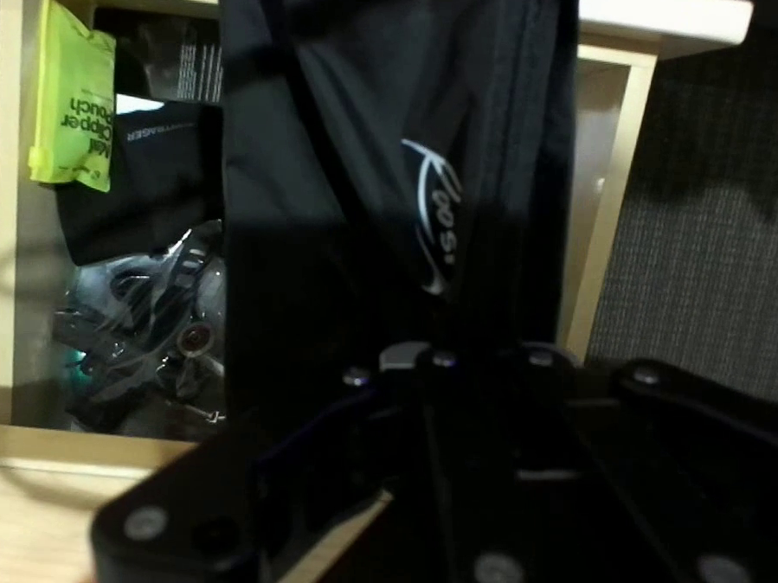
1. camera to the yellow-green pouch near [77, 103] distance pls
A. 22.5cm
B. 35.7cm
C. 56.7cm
B.
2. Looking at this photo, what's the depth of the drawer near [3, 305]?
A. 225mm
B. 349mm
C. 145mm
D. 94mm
B.
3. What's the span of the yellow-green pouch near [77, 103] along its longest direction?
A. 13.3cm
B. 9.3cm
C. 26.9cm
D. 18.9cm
B.
